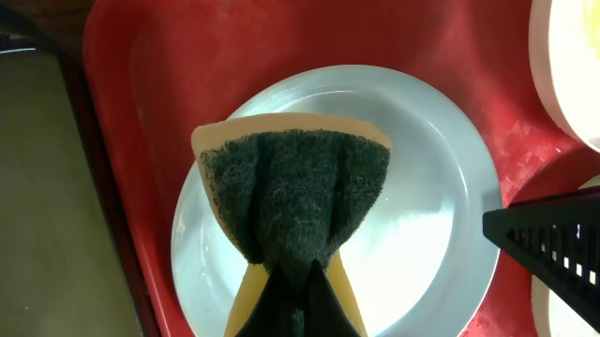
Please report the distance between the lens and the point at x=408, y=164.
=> I'd estimate 7.4 inches.
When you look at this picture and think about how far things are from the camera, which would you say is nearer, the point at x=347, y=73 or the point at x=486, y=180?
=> The point at x=347, y=73, by the look of it.
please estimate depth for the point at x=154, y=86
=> The camera is 6.1 inches from the point at x=154, y=86.
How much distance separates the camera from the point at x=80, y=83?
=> Looks like 5.7 inches.
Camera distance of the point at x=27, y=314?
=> Roughly 6.0 inches from the viewpoint.
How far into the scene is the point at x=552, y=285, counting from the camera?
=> That's 5.6 inches.
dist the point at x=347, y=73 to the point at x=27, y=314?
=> 8.1 inches
